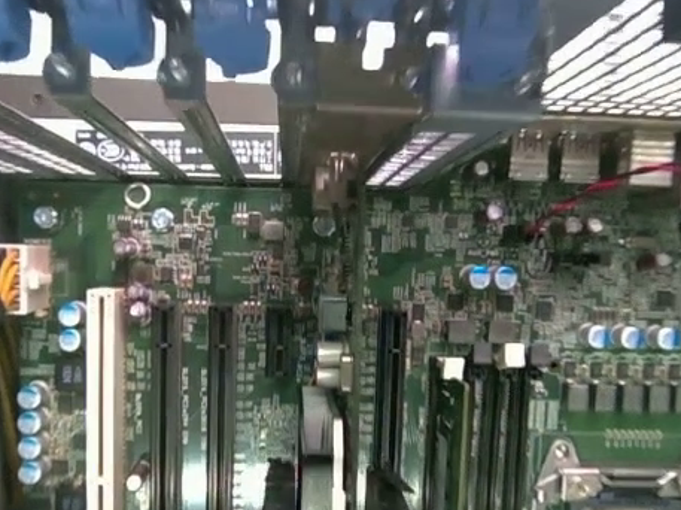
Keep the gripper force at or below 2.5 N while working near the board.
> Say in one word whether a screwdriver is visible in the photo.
No
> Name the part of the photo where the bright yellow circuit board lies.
The circuit board is green, not yellow.
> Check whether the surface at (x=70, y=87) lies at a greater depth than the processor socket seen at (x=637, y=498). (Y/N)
N
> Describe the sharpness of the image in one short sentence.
The image is somewhat soft, and fine printed text is hard to read.
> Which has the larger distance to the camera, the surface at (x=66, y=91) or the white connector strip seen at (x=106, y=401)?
the white connector strip seen at (x=106, y=401)
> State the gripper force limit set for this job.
2.5 N
